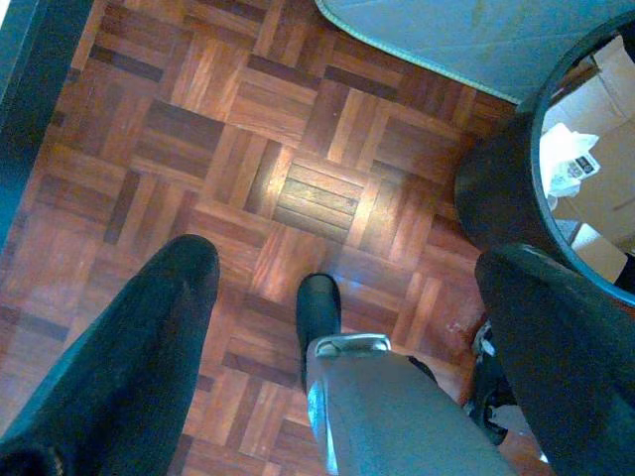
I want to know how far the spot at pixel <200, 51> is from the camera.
approximately 63.4 cm

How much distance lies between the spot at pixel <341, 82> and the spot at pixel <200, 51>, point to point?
approximately 23.0 cm

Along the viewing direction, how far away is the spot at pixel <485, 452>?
approximately 15.3 cm

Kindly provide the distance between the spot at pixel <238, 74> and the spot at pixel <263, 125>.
approximately 9.0 cm

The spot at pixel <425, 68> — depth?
approximately 64.9 cm

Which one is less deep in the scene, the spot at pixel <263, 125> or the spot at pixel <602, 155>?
the spot at pixel <602, 155>

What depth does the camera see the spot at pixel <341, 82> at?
approximately 64.4 cm

